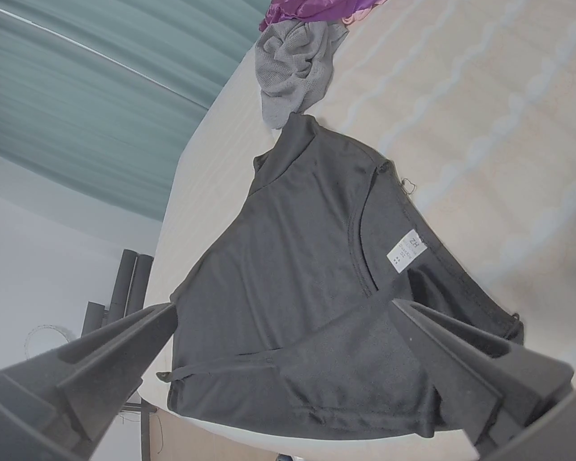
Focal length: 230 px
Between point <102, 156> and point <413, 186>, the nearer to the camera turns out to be point <413, 186>.
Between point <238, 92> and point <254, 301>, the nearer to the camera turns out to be point <254, 301>.
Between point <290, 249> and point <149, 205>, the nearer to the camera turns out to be point <290, 249>.
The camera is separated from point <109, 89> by 1.277m.
